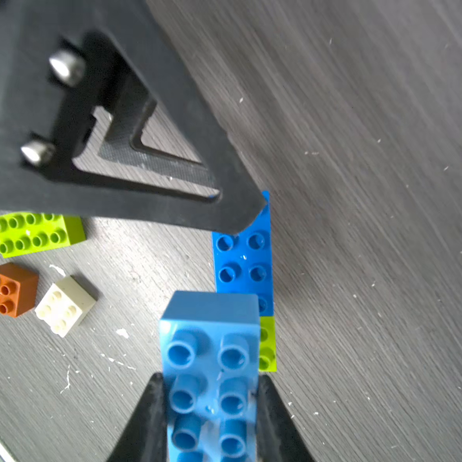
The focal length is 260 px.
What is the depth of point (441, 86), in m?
0.160
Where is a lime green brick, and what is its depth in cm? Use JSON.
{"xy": [28, 232], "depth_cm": 20.2}
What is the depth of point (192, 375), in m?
0.081
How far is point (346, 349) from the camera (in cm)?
19.7
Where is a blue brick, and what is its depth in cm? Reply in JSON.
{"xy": [208, 326], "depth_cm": 7.8}
